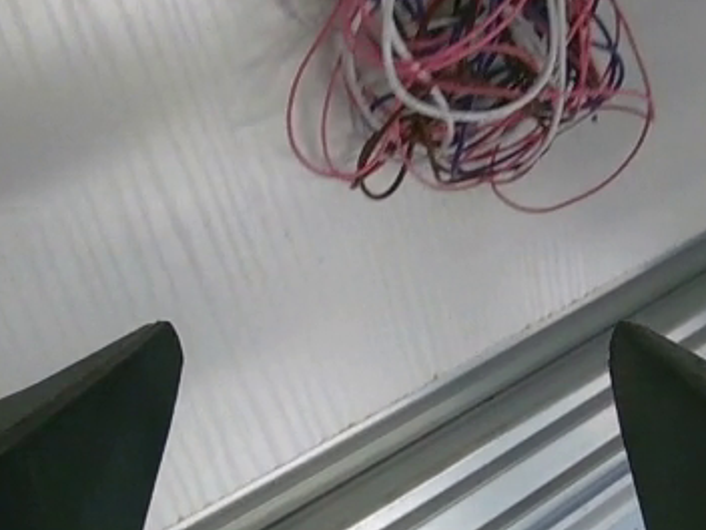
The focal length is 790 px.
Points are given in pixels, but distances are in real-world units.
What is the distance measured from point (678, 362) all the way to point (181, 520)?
0.630ft

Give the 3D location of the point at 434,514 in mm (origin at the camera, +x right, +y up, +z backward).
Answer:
(32, -103, -318)

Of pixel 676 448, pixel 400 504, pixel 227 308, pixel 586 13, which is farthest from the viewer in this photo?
pixel 400 504

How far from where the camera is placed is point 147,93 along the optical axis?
8.25 inches

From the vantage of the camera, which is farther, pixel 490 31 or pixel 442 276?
pixel 442 276

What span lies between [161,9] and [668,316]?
269 millimetres

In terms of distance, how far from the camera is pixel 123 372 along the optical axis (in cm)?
12.1

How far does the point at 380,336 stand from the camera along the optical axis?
27.5 cm

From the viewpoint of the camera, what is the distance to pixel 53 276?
21.3 centimetres

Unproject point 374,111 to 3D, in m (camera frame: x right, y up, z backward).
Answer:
(0.005, 0.048, -0.244)

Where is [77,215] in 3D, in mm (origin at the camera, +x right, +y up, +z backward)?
(-76, 13, -211)

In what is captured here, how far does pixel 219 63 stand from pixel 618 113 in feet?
0.533

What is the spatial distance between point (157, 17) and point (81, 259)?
0.069 m

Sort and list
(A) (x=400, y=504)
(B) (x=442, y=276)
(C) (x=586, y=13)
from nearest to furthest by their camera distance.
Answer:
(C) (x=586, y=13) < (B) (x=442, y=276) < (A) (x=400, y=504)

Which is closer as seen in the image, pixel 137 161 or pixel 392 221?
pixel 137 161

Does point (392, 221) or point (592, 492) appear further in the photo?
point (592, 492)

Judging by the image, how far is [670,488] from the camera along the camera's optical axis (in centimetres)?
11.3

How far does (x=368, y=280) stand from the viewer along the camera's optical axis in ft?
0.866

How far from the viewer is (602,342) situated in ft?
1.120

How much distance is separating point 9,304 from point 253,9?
0.104 m

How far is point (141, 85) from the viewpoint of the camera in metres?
0.208

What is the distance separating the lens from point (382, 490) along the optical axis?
0.303 metres

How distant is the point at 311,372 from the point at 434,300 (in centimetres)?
5.2
